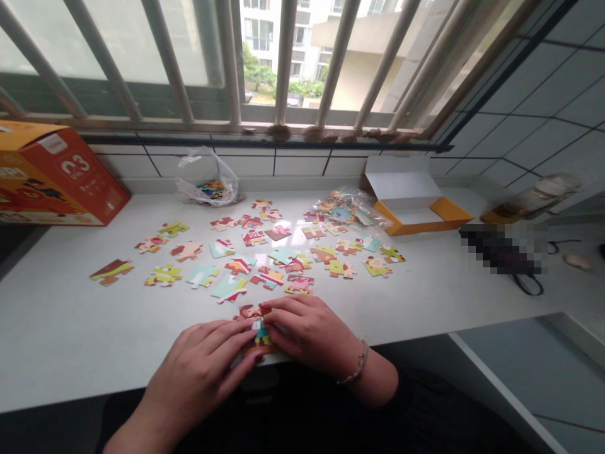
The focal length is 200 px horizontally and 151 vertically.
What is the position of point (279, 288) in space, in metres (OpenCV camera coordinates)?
(-0.044, 0.156, 0.379)

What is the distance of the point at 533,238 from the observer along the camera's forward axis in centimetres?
51.3

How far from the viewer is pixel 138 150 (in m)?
0.43

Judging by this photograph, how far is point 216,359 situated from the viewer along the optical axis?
235mm

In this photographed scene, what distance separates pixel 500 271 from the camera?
0.55m

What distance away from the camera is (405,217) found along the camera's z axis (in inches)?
23.89

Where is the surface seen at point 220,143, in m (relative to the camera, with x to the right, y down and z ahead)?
(-0.192, -0.259, 0.459)

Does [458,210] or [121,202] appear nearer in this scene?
[121,202]

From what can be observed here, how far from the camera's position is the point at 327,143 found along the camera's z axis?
525mm

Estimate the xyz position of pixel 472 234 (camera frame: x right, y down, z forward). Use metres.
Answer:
(0.459, 0.027, 0.589)

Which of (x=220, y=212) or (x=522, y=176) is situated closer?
(x=220, y=212)

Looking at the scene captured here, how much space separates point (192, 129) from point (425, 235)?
659 mm

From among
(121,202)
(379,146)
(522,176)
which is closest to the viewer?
(121,202)

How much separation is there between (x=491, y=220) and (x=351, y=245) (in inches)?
17.08

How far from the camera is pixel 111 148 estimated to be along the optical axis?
1.355 feet

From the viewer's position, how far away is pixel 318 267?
42.9cm

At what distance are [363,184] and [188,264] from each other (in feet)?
1.92

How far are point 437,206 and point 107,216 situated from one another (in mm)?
875

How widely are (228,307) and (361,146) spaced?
59.4 cm

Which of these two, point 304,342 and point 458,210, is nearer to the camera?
point 304,342

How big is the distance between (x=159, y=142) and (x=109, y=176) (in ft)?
0.50

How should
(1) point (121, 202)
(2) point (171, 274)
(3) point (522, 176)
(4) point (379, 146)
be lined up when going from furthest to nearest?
(3) point (522, 176)
(4) point (379, 146)
(1) point (121, 202)
(2) point (171, 274)

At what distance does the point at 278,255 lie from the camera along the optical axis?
434 mm
